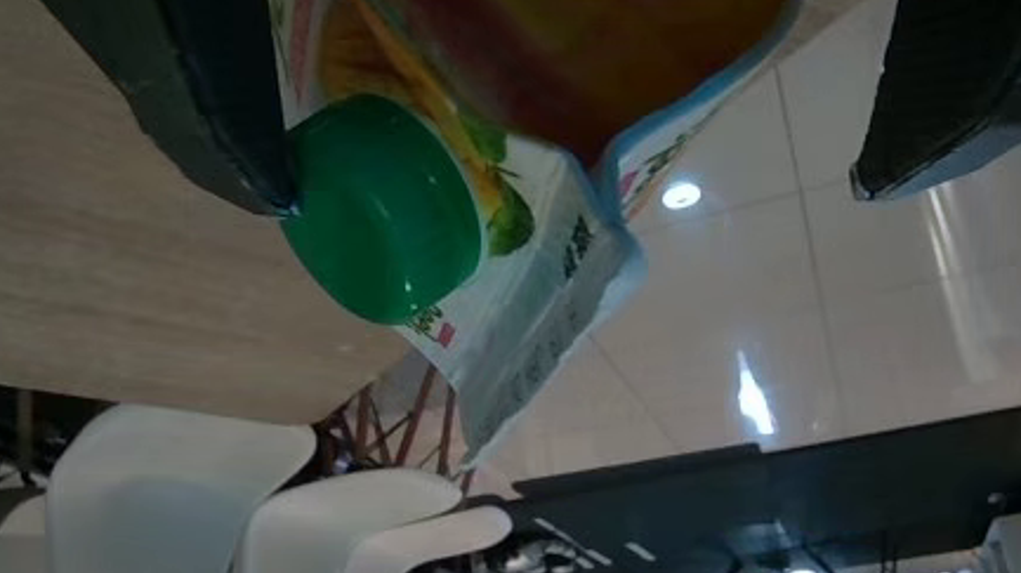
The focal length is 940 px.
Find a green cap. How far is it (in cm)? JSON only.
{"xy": [385, 227], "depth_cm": 11.2}
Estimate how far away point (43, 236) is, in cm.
51.5
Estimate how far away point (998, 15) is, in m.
0.081
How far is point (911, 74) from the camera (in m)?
0.098
